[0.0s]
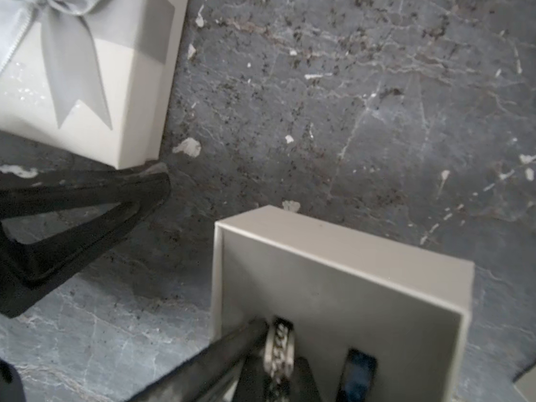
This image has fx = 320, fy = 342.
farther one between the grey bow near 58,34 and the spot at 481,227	the spot at 481,227
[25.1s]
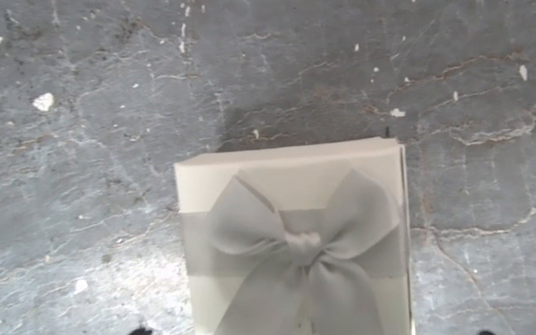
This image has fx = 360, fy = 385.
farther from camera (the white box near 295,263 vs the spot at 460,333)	the spot at 460,333
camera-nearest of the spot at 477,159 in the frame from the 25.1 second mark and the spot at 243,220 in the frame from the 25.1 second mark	the spot at 243,220 in the frame from the 25.1 second mark
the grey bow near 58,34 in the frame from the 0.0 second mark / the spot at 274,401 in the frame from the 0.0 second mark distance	129 millimeters
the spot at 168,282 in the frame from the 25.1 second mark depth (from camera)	167 millimeters
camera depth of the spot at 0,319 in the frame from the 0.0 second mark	178 millimeters
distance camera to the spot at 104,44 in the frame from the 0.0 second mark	109 millimeters
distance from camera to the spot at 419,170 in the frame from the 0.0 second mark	132 millimeters
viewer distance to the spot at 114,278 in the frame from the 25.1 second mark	168 millimeters
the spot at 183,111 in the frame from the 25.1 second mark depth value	156 millimeters
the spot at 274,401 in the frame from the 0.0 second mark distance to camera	93 millimeters
